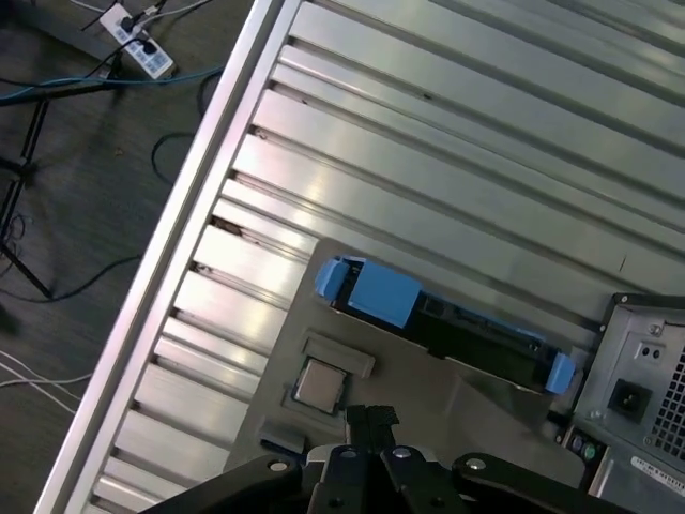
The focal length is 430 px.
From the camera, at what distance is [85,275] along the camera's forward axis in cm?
117.7

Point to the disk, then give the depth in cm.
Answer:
(459, 327), 18.3 cm

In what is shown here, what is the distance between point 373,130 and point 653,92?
0.236 metres

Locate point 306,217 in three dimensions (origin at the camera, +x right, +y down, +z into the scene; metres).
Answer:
(-0.027, -0.035, 0.341)

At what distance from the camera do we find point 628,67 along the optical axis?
1.132 feet

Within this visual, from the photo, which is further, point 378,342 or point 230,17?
point 230,17

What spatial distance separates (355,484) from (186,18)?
4.614 ft

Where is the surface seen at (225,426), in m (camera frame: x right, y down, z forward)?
(-0.091, 0.131, 0.335)

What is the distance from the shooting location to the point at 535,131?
343mm

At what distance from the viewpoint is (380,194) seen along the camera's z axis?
34.2cm

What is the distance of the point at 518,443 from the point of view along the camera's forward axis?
0.325 m

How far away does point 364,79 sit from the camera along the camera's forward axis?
346 mm

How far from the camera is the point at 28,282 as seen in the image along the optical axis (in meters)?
1.174

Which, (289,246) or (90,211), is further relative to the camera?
(90,211)

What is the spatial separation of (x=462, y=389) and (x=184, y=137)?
111.1 centimetres

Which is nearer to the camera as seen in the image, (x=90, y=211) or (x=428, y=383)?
(x=428, y=383)

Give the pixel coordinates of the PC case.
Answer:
[642, 374]

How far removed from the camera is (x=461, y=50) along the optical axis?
34.5 cm

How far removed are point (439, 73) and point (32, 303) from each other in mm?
1281
